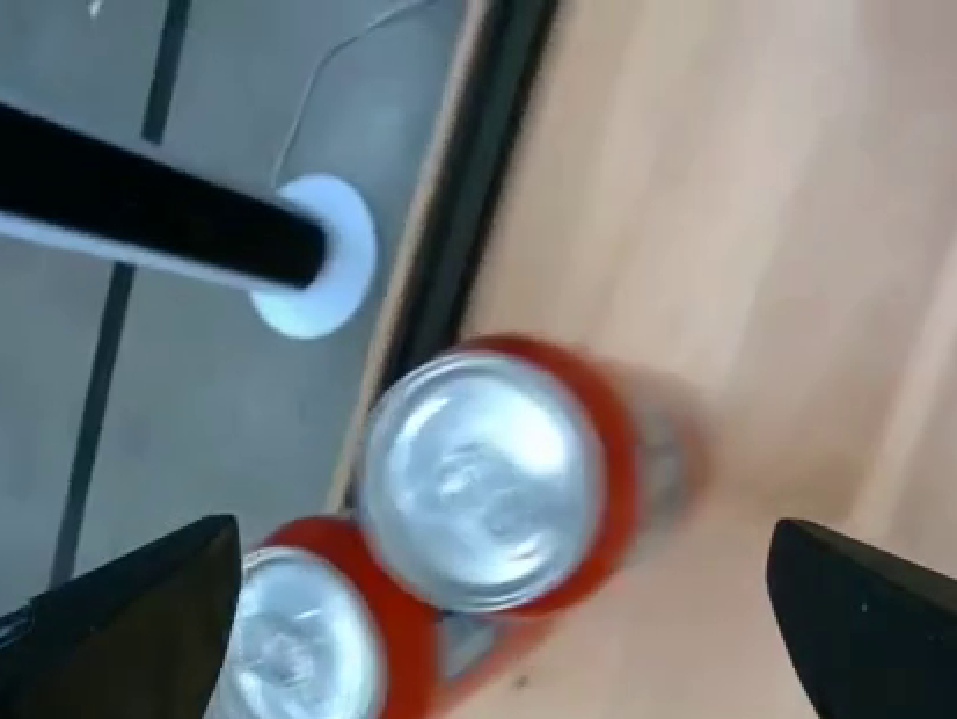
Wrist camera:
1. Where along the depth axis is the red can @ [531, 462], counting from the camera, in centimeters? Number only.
15
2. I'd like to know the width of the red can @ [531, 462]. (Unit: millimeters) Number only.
62
